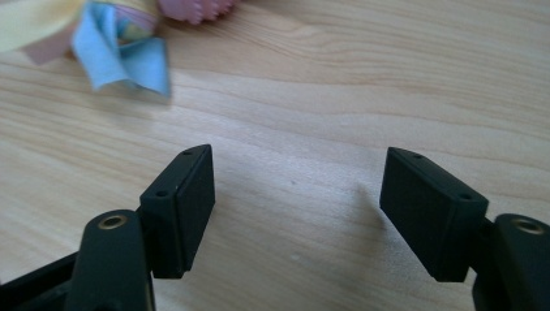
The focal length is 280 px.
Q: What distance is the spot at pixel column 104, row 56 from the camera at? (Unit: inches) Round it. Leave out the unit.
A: 4
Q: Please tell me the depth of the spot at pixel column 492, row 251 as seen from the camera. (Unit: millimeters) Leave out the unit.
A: 61
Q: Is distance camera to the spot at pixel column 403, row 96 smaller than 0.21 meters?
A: Yes.
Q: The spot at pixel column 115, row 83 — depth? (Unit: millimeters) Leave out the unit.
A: 128
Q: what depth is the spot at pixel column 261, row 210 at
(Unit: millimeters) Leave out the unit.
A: 107
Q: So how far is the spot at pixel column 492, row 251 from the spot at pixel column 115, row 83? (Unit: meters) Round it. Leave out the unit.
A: 0.15
